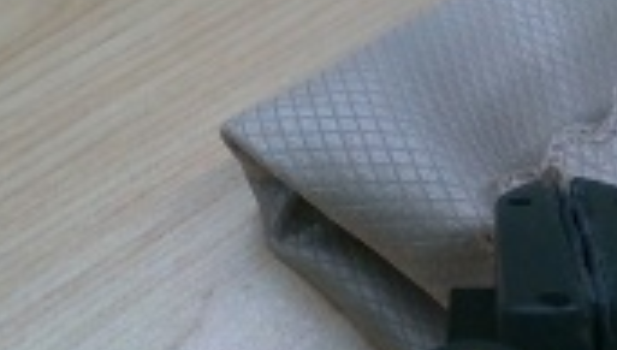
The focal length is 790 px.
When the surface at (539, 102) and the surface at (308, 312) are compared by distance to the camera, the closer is the surface at (539, 102).
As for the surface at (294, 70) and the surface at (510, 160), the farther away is the surface at (294, 70).
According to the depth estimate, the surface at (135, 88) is 18.5 cm from the camera.
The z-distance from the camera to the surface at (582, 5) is 13.9 cm.
